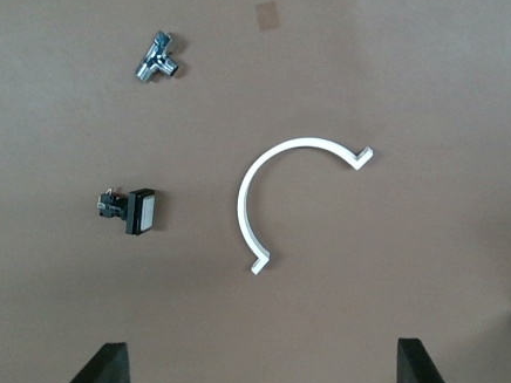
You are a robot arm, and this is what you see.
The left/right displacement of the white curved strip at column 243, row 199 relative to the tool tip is 49 mm left.
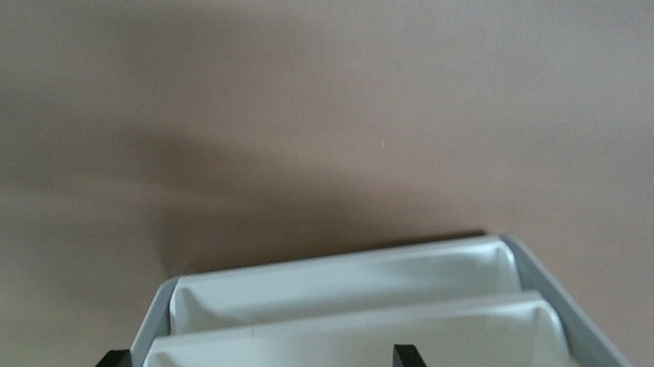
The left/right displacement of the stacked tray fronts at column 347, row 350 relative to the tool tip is 44 mm right.
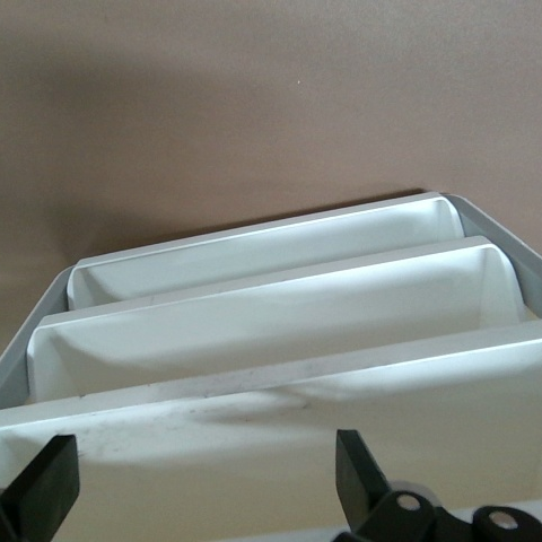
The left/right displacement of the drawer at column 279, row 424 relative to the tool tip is 28 mm right.
